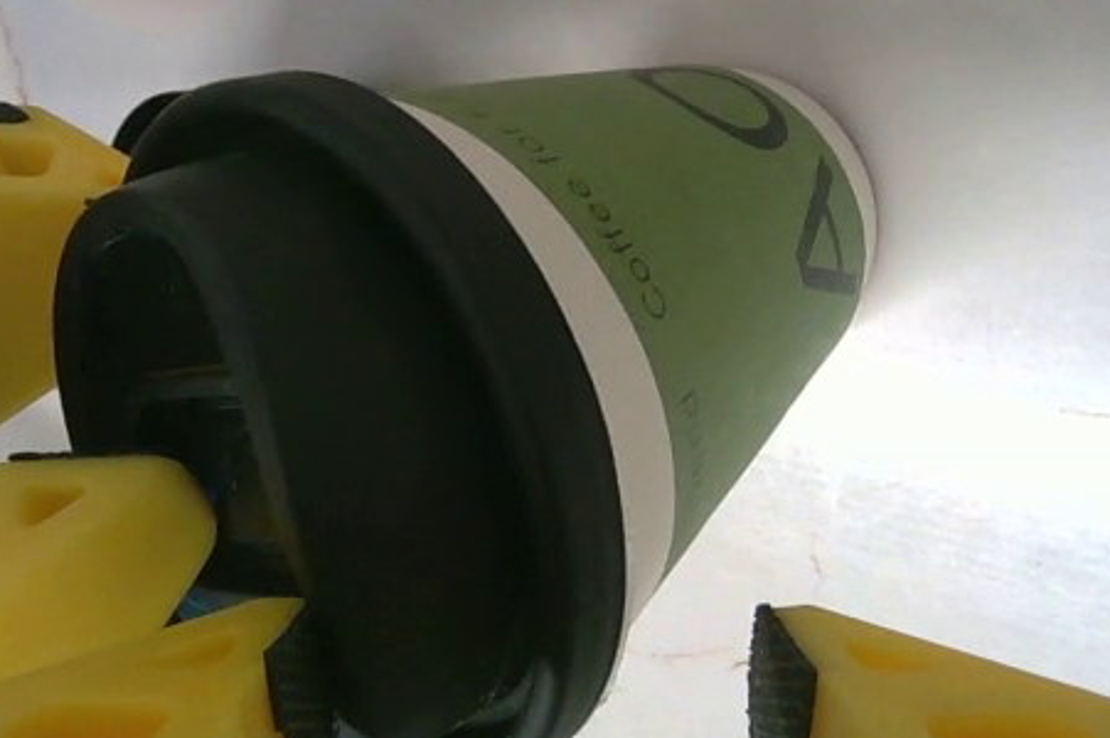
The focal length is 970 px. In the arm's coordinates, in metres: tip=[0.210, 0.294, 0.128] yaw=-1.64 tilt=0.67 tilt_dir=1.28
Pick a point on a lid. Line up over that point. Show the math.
Lid: at (363, 451)
Spot straight below the gripper: (543, 648)
Error right in the image ≈ -0.012 m
Error up in the image ≈ 0.022 m
Image right, in the arm's axes = (cos(yaw), sin(yaw)) = (cos(-1.64), sin(-1.64)) = (-0.069, -0.998)
Image up, in the arm's axes = (-sin(yaw), cos(yaw)) = (0.998, -0.069)
Move = error right · image right + error up · image up = -0.012 · (-0.069, -0.998) + 0.022 · (0.998, -0.069) = (0.023, 0.010) m
Target = tip + move = (0.210, 0.294) + (0.023, 0.010) = (0.233, 0.304) m
Length of the move = √(0.023² + 0.010²) = 0.025 m
Lined up before moving (within 0.02 m)? 0.025 ≥ 0.02, so no
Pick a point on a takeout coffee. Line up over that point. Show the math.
Takeout coffee: at (732, 254)
Spot straight below the gripper: (543, 648)
Error right in the image ≈ -0.006 m (as if seen from straight overhead; perspective puts the point's pixel right of the landing spot)
Error up in the image ≈ 0.028 m
Image right, in the arm's axes = (cos(yaw), sin(yaw)) = (cos(-1.64), sin(-1.64)) = (-0.069, -0.998)
Image up, in the arm's axes = (-sin(yaw), cos(yaw)) = (0.998, -0.069)
Move = error right · image right + error up · image up = -0.006 · (-0.069, -0.998) + 0.028 · (0.998, -0.069) = (0.028, 0.004) m
Target = tip + move = (0.210, 0.294) + (0.028, 0.004) = (0.238, 0.298) m
Length of the move = √(0.028² + 0.004²) = 0.028 m
Lined up before moving (within 0.02 m)? 0.028 ≥ 0.02, so no
